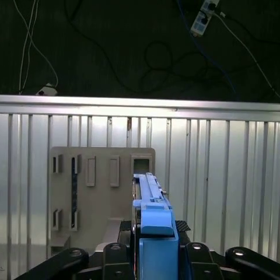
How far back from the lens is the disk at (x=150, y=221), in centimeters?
12.5
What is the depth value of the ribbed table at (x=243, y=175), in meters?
0.472
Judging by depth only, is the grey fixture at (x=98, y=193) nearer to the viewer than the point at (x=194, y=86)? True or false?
true
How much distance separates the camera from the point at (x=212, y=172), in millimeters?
470
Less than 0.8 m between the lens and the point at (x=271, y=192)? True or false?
true
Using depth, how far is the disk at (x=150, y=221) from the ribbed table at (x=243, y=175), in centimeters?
40.4
